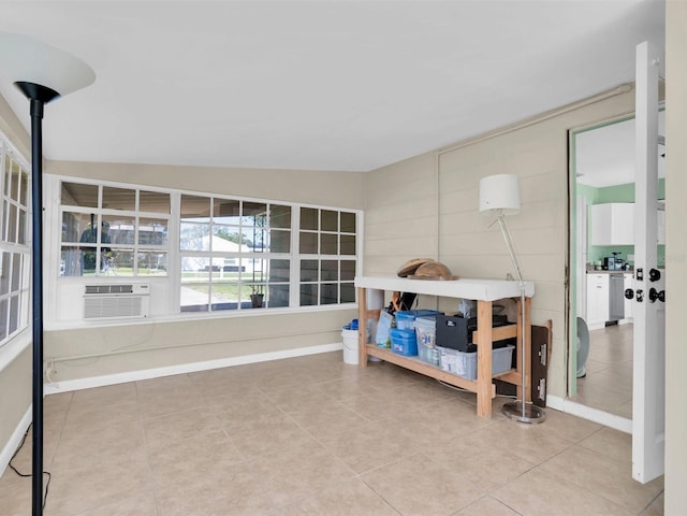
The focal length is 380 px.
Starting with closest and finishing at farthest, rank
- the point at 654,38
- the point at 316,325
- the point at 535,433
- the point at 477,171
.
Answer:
the point at 654,38 → the point at 535,433 → the point at 477,171 → the point at 316,325

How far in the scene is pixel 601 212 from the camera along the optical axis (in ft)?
22.3

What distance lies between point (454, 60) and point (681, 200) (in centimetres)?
136

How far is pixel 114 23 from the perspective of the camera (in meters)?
1.63

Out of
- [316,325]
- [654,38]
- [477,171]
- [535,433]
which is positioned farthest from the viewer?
[316,325]

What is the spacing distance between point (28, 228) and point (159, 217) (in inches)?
46.6

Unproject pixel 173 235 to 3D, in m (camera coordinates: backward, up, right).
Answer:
(-4.09, 0.24, -1.82)

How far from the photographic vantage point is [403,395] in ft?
11.1

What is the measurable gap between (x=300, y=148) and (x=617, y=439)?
139 inches

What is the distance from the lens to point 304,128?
3254 mm

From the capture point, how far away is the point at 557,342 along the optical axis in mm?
3139

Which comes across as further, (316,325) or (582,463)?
(316,325)

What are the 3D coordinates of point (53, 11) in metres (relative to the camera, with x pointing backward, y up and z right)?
(-1.53, 0.99, -1.16)

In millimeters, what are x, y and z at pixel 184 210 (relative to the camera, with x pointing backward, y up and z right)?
(-4180, 522, -1743)

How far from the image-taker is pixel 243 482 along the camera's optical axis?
6.81ft

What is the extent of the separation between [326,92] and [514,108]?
5.16 feet

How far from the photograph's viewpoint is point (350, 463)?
7.41 feet

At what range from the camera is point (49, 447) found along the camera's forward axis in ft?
7.95

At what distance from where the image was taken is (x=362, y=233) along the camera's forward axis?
543 cm

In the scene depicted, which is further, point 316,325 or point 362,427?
point 316,325

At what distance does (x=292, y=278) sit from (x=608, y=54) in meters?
3.76

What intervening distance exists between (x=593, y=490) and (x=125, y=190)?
441 cm

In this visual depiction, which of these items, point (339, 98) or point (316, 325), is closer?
point (339, 98)
